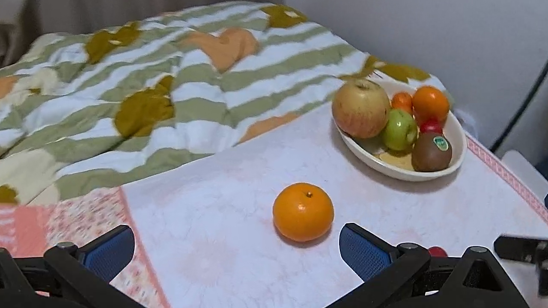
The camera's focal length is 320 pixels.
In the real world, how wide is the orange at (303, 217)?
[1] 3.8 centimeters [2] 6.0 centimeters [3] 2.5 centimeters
[2]
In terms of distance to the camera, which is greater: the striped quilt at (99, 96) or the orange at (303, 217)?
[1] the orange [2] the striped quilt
[2]
